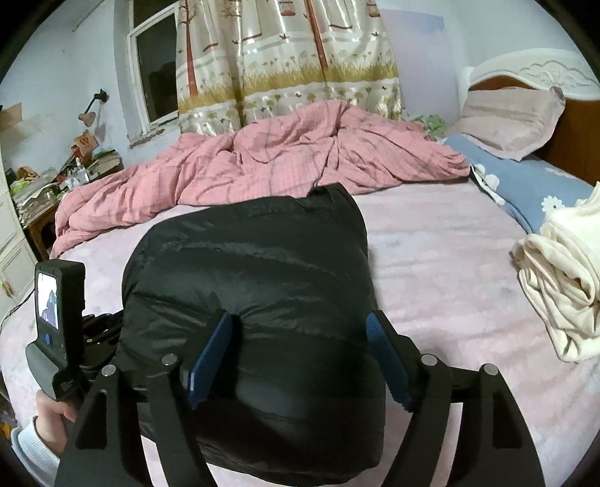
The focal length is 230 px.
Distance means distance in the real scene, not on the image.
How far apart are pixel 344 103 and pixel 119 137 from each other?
164.8 cm

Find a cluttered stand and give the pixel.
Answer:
(45, 195)

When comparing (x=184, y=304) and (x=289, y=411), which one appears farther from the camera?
(x=184, y=304)

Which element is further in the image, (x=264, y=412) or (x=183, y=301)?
(x=183, y=301)

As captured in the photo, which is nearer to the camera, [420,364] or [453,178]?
[420,364]

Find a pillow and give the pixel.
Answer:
[510, 120]

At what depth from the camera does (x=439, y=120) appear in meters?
0.947

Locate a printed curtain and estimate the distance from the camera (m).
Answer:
(285, 64), 0.812 m

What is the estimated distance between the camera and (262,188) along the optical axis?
506 mm

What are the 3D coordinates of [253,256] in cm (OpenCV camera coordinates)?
(-2.8, 0.2, 13.8)

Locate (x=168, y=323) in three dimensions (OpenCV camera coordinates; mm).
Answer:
(-74, 40, 112)

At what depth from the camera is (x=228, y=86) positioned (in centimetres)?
89.8

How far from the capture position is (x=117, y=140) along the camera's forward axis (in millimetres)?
1197

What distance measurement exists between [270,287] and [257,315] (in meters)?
0.017

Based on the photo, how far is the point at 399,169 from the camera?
0.467 m

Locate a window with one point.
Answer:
(156, 71)

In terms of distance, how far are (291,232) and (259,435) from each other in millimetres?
121

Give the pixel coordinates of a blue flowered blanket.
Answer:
(525,180)

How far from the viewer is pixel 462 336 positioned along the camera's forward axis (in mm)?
176

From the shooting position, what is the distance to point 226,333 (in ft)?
0.315

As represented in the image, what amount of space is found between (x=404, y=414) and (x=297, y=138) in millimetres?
714

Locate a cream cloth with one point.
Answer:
[563,285]

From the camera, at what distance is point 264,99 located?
3.191ft
